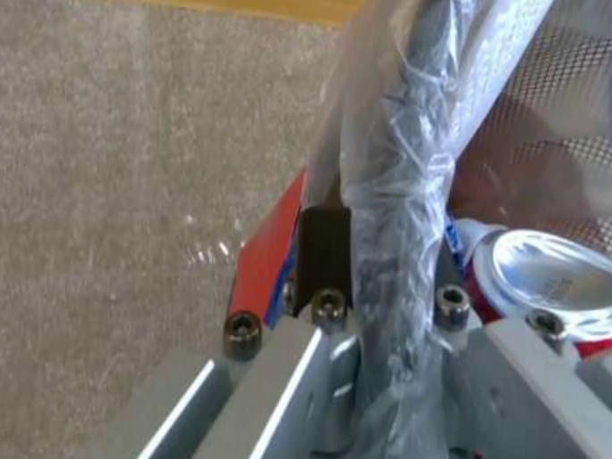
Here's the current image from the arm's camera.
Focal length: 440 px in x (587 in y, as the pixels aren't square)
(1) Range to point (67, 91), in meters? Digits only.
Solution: 0.457
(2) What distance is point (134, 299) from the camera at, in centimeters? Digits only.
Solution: 41.4
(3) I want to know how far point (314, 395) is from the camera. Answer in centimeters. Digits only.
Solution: 9.0
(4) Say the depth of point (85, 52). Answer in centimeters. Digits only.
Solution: 47.6
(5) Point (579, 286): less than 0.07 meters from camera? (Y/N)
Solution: N
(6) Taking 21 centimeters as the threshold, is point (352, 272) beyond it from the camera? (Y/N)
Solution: N
